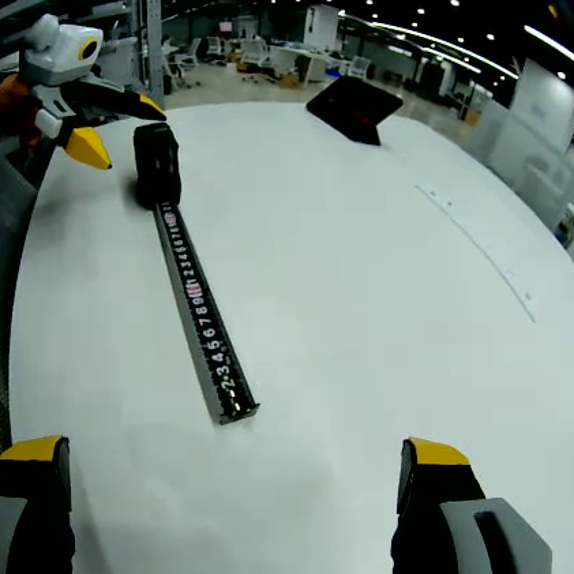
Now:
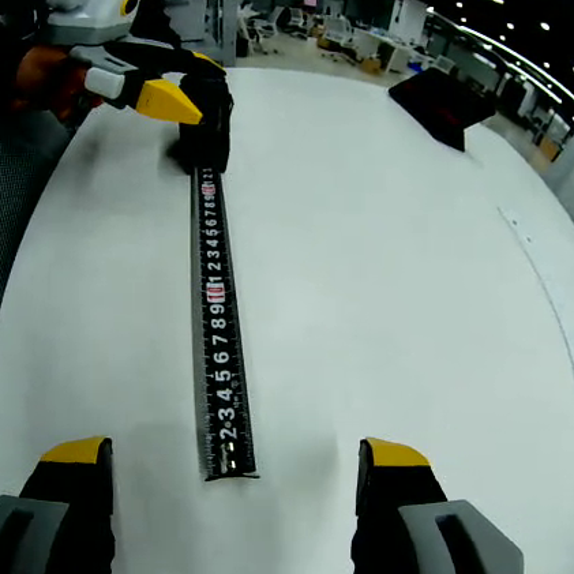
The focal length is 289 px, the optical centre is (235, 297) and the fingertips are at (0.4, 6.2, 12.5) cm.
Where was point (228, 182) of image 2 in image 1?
[184, 212]
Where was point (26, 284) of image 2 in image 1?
[29, 319]
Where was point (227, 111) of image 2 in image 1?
[175, 153]
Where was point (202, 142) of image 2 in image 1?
[156, 182]
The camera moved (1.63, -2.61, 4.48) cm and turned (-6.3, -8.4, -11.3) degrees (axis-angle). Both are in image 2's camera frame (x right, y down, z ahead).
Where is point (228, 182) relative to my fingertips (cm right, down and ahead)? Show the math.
Same point in image 1: (184, 212)
Lens distortion: too large to triangulate
Estimated depth: about 24.4 cm
Right of the camera: about -0.7 cm
Down from the camera: about -10.4 cm
From the fingertips = (right, down, depth) - fingertips = (-0.7, -10.4, 24.4) - (0.4, 6.2, 12.5) = (-1.1, -16.6, 11.9) cm
Is that point where the fingertips would close? no
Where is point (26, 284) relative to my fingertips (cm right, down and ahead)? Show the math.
Same point in image 1: (29, 319)
Lens distortion: large, but it mostly cancels out here
Corrected for the turn = (29, 319) rotated by (6.3, 8.4, 11.3) degrees = (89, 253)
Parallax in x = 89 - 26 = 63 px
Pixels from centre = 89 - 235 = -146 px
Depth = (focal length * move right - pixels from centre * move ahead) / parallax = (289 * 1.63 - (-146) * 4.48) / 63 = (471.07 - (-654.08)) / 63 = 1125.15 / 63 = 17.9 cm
Right of the camera: about -16.0 cm
Down from the camera: about -1.0 cm
From the fingertips = (right, down, depth) - fingertips = (-16.0, -1.0, 17.9) - (0.4, 6.2, 12.5) = (-16.4, -7.2, 5.4) cm
Is that point where the fingertips would close? no
